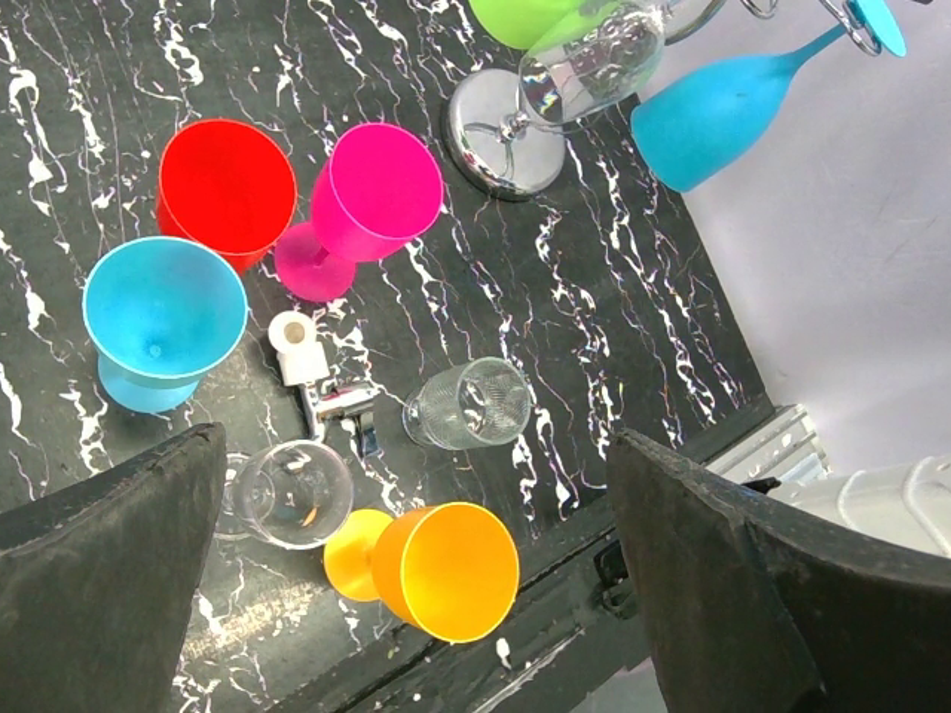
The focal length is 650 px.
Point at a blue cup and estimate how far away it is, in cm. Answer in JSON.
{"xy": [165, 297], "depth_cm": 40.8}
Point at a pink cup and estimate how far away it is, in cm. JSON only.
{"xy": [381, 181], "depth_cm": 48.1}
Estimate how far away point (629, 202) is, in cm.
76.4
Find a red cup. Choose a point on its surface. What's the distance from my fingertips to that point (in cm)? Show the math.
Where the fingertips would meet: pixel (413, 439), depth ≈ 14.9 cm
Red cup: pixel (228, 177), depth ≈ 42.2 cm
Ahead = object depth − fingertip depth = 42.2 − 14.9 = 27.3 cm
Right of the fingertips ≈ -12.6 cm
Down from the fingertips ≈ -14.0 cm
Distance = √(ahead² + right² + down²) = √(27.3² + (-12.6)² + (-14.0)²) = 33.2 cm
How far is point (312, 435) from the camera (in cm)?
52.6
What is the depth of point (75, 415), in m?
0.467
